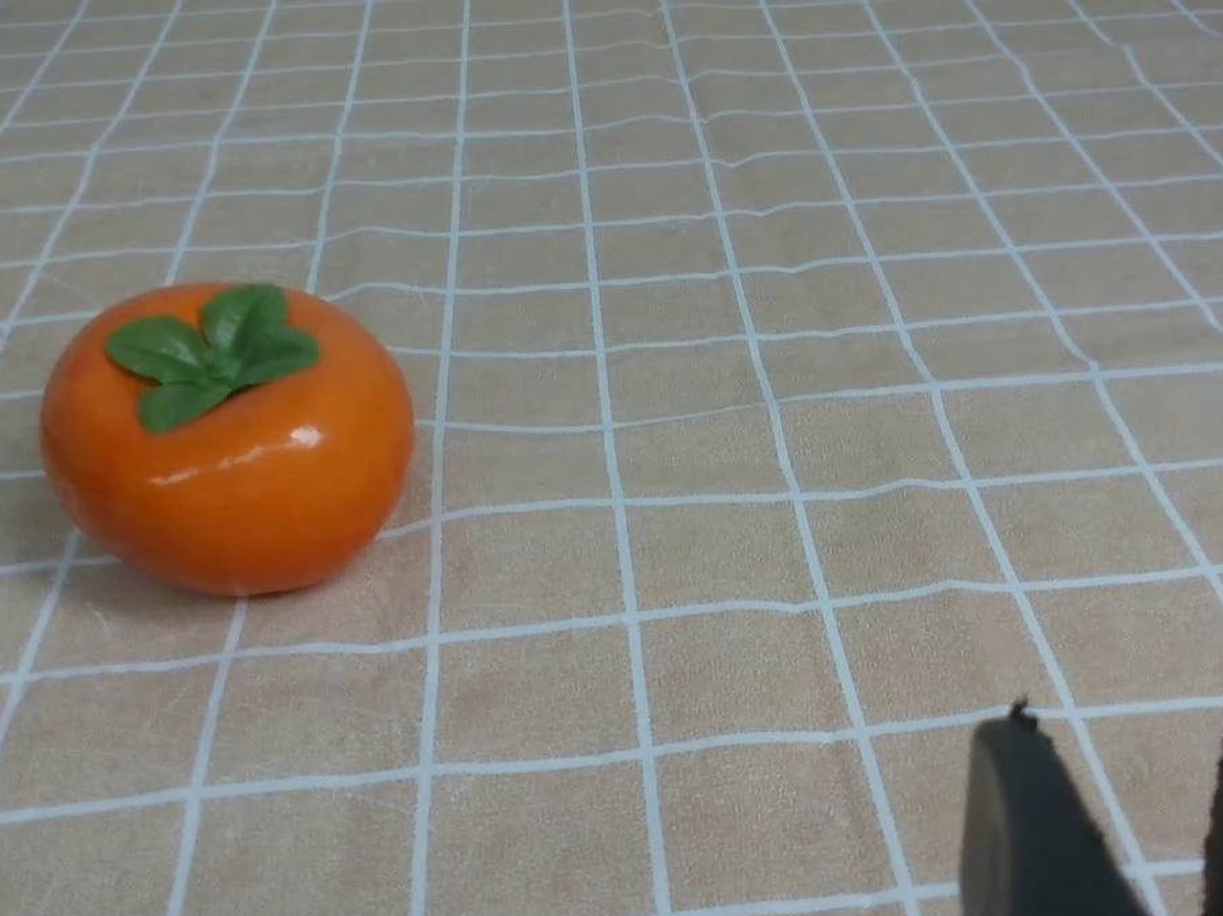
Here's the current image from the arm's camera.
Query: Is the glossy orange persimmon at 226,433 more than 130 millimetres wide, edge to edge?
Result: Nope
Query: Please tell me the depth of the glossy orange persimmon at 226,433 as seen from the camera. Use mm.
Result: ~277 millimetres
